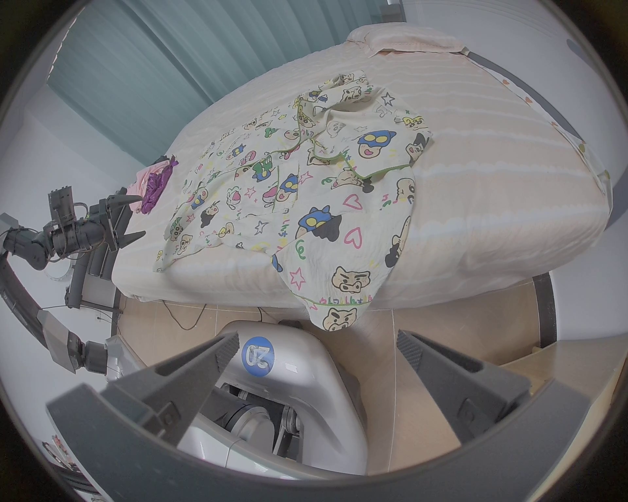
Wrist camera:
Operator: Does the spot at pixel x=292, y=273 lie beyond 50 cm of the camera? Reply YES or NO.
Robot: NO
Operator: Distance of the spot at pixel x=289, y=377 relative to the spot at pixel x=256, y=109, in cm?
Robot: Approximately 80.4 cm
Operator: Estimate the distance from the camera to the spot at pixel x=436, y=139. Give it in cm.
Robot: Approximately 18.9 cm
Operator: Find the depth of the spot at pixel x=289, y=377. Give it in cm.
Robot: Approximately 32.0 cm
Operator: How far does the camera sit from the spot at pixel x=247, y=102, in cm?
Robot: Approximately 55.2 cm
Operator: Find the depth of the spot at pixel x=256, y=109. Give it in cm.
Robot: Approximately 46.6 cm
